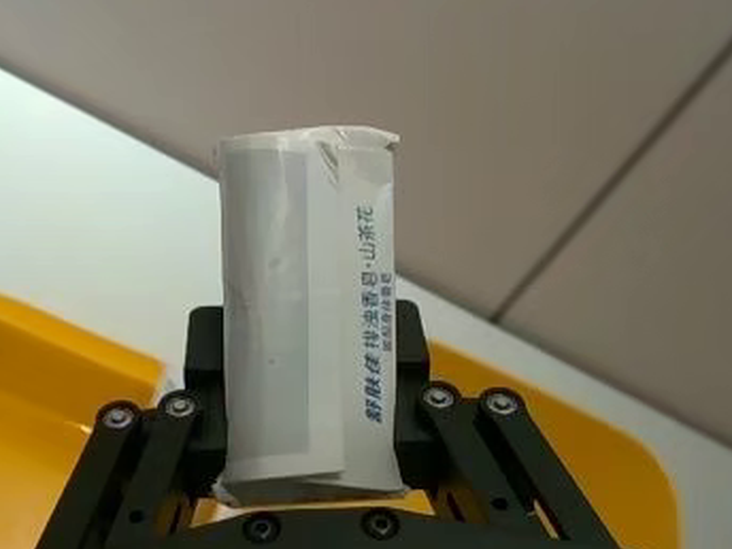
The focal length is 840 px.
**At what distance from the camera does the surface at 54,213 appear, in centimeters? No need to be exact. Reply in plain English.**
The camera sees the surface at 54,213 at a depth of 50 cm.

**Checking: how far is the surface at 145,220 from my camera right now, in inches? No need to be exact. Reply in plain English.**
In this image, the depth of the surface at 145,220 is roughly 21 in.

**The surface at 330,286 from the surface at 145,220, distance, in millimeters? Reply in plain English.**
The real-world distance between the surface at 330,286 and the surface at 145,220 is approximately 395 mm.

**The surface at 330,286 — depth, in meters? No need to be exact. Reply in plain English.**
The estimated depth of the surface at 330,286 from the camera is 0.16 m.

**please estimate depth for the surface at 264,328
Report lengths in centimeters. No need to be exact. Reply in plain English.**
The surface at 264,328 has a depth from the camera of 15 cm.

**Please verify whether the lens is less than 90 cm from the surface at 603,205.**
Yes.

